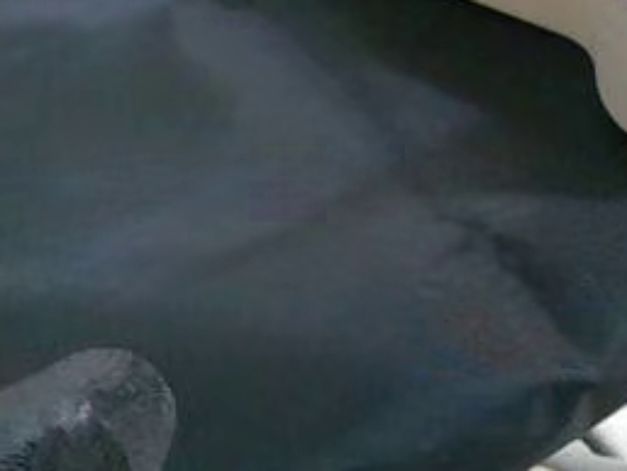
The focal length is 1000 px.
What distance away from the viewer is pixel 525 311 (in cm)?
16.5

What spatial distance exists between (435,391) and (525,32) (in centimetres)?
8.9

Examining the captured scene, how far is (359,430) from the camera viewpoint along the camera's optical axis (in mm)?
160

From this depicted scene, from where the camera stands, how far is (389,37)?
0.220 meters

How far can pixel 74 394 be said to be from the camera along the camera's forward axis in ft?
0.274

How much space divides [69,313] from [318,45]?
0.083 meters

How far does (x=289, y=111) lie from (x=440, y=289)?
0.060m

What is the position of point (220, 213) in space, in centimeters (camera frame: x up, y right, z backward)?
(0.4, -1.8, -19.7)

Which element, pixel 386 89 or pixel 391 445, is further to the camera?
pixel 386 89

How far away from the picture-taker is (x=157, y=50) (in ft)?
0.779

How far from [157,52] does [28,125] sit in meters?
0.034

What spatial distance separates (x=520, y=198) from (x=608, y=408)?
4.4 cm

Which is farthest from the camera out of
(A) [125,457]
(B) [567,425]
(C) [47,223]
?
(C) [47,223]

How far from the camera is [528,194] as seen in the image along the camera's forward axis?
0.181 metres

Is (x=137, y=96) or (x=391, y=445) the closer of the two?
(x=391, y=445)

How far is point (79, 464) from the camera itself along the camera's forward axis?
79mm

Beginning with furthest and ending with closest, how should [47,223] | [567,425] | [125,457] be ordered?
1. [47,223]
2. [567,425]
3. [125,457]

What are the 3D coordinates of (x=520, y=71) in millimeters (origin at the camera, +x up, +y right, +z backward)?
(34, 43, -203)

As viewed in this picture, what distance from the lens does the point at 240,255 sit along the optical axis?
0.616ft

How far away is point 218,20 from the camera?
241 mm

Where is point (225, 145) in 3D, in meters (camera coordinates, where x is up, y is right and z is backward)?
(0.019, -0.018, -0.210)

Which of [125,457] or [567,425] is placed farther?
[567,425]
